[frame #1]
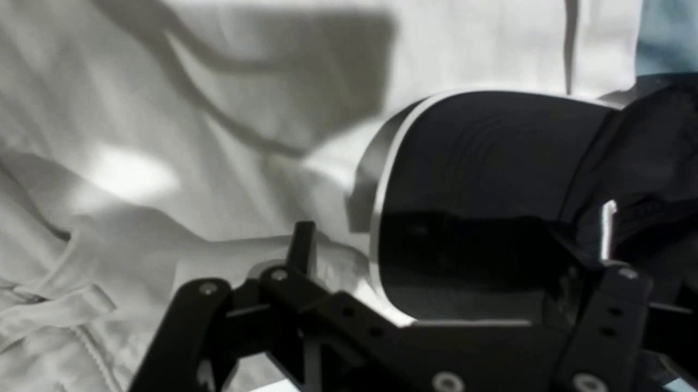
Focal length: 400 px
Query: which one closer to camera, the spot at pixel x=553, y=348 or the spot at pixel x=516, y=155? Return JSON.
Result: {"answer": "spot at pixel x=553, y=348"}
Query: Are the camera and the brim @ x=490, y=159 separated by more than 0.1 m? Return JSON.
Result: {"answer": true}
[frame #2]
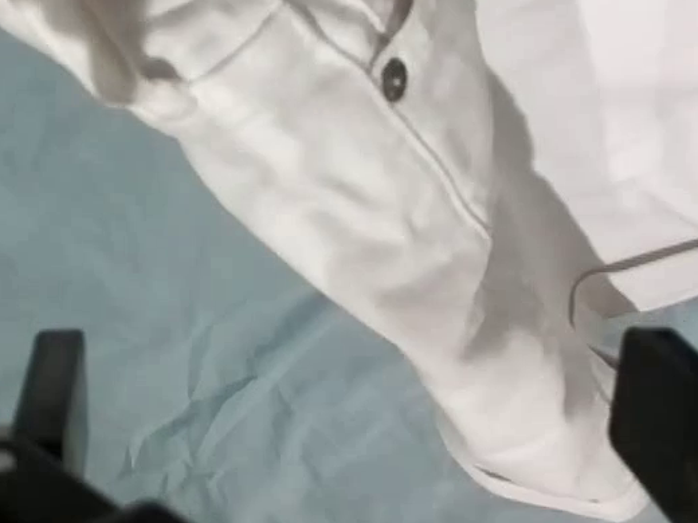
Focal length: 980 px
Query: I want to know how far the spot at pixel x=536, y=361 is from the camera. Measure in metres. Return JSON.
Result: {"answer_m": 0.314}
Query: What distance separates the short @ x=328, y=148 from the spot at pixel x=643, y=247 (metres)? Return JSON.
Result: {"answer_m": 0.228}
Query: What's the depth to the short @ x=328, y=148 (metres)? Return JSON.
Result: {"answer_m": 0.223}
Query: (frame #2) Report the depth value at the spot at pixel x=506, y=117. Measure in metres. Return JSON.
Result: {"answer_m": 0.385}
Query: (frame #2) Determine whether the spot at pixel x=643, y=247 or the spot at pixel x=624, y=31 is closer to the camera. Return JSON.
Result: {"answer": "spot at pixel x=624, y=31"}
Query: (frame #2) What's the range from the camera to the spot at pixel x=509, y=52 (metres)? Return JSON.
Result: {"answer_m": 0.365}
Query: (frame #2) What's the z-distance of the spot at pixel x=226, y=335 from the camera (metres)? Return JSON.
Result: {"answer_m": 0.541}
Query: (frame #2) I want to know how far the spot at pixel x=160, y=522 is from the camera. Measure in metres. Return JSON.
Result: {"answer_m": 0.095}
